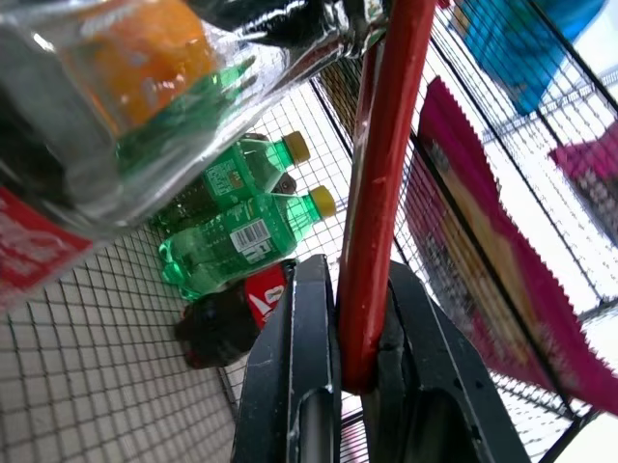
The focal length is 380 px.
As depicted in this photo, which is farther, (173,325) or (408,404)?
(173,325)

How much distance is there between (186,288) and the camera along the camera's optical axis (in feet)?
1.17

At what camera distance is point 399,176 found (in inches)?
2.57

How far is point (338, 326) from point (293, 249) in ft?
0.91

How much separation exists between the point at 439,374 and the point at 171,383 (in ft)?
0.86

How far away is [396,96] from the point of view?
64 mm

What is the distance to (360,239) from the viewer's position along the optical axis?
2.60 inches

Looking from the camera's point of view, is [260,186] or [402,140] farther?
[260,186]

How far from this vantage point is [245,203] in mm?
363

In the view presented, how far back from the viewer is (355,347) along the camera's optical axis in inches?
2.64

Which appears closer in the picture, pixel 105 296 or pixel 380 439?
pixel 380 439

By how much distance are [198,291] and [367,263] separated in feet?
1.03

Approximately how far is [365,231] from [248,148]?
34.0cm

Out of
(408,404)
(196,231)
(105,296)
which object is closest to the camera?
(408,404)

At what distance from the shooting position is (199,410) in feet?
0.98

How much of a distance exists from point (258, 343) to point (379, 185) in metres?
0.04

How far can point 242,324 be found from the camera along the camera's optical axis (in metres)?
0.31

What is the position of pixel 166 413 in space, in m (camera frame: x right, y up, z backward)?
(-0.094, -0.124, -0.253)

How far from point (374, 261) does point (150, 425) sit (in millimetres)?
227

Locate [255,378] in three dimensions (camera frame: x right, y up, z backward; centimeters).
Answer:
(-0.8, -2.5, -6.3)

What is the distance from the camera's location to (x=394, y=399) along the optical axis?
0.06 meters

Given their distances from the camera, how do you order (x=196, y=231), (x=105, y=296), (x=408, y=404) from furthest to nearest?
(x=196, y=231) > (x=105, y=296) > (x=408, y=404)

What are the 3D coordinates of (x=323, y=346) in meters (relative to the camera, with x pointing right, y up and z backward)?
(0.003, -0.020, -0.065)
